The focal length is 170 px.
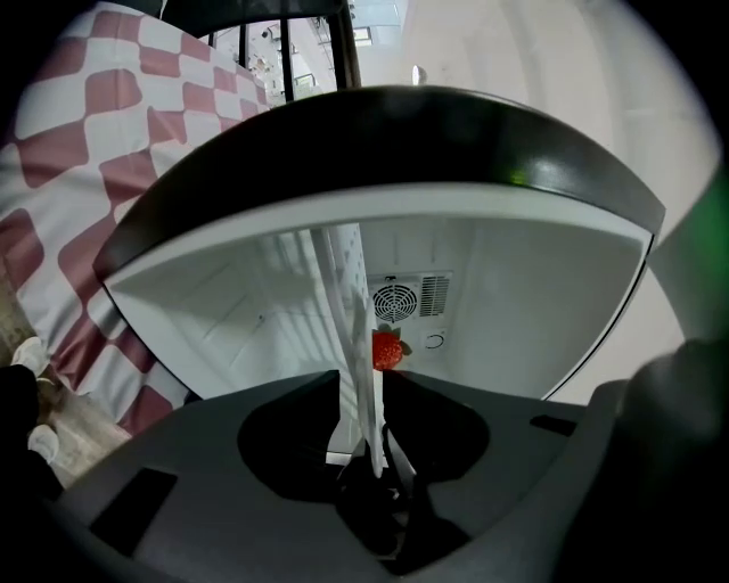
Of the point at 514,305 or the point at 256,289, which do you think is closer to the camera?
the point at 514,305

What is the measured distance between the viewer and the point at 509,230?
15.8cm

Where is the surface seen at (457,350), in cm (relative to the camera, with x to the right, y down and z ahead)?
(19.4, 12.7, 32.3)

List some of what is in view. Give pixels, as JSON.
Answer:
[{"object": "red strawberry", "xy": [387, 350]}, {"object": "thin white plate", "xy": [362, 342]}]

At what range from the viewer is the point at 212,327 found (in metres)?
0.19

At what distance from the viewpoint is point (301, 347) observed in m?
0.38

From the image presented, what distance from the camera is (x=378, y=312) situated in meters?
0.31

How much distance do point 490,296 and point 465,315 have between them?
8.5 cm

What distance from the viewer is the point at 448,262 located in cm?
26.2

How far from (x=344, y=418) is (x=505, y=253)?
1.257 feet

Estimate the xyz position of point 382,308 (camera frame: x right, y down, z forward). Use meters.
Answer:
(0.032, 0.033, 0.304)

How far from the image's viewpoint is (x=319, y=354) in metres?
0.39

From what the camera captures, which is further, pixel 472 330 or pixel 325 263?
pixel 472 330

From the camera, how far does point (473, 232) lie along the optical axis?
0.23 metres

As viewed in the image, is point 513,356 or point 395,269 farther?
point 395,269

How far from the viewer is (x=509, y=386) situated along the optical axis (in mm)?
167

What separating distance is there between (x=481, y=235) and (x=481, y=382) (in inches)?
9.28

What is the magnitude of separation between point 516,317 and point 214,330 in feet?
1.27
